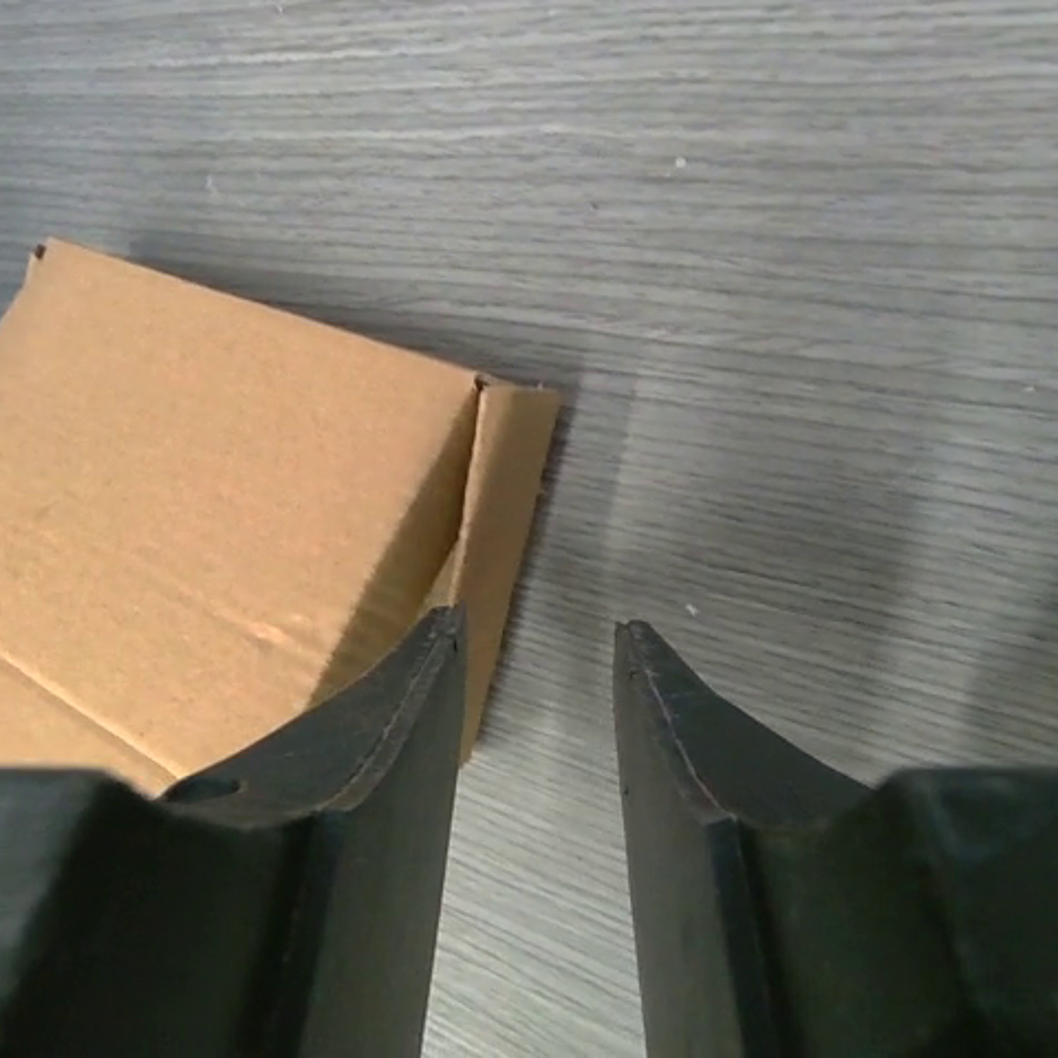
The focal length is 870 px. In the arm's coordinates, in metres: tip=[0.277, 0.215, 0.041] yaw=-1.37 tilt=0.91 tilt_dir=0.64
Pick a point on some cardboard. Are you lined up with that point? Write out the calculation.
Cardboard: pixel (184, 497)
Spot straight below the gripper: (599, 610)
Gap right in the image ≈ -0.067 m
Gap up in the image ≈ 0.023 m
Image right, in the arm's axes = (cos(yaw), sin(yaw)) = (cos(-1.37), sin(-1.37)) = (0.199, -0.980)
Image up, in the arm's axes = (-sin(yaw), cos(yaw)) = (0.980, 0.199)
Move = gap right × image right + gap up × image up = -0.067 × (0.199, -0.980) + 0.023 × (0.980, 0.199) = (0.009, 0.070) m
Target = tip + move = (0.277, 0.215) + (0.009, 0.070) = (0.286, 0.285) m
Distance to move = √(0.009² + 0.070²) = 0.071 m
Lined up (within 0.02 m)? 0.071 ≥ 0.02, so no
